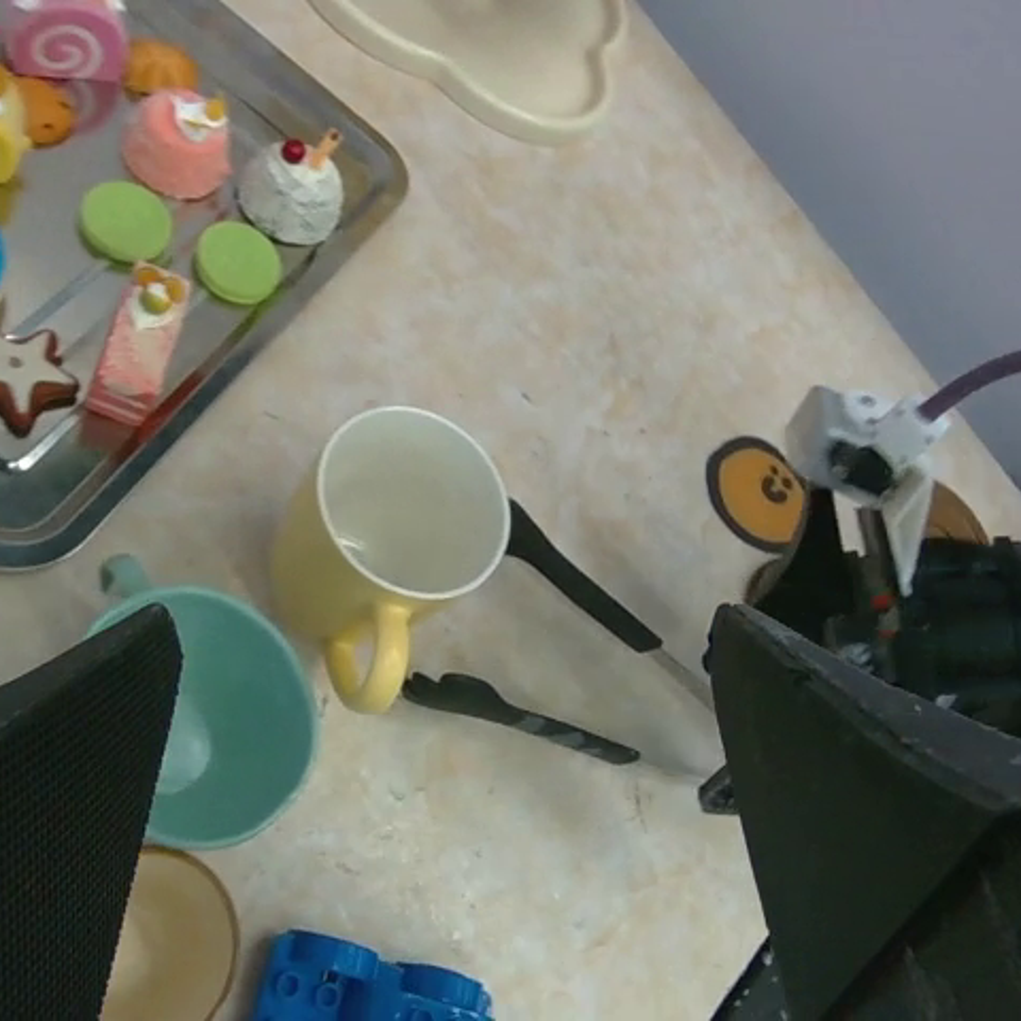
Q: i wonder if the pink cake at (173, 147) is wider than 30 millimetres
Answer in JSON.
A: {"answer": true}
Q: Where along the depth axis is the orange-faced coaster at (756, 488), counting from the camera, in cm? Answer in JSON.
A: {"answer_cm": 59.3}
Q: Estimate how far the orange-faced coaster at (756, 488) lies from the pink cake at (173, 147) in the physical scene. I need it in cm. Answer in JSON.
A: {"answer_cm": 40.0}
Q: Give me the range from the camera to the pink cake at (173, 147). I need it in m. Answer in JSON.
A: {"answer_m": 0.464}
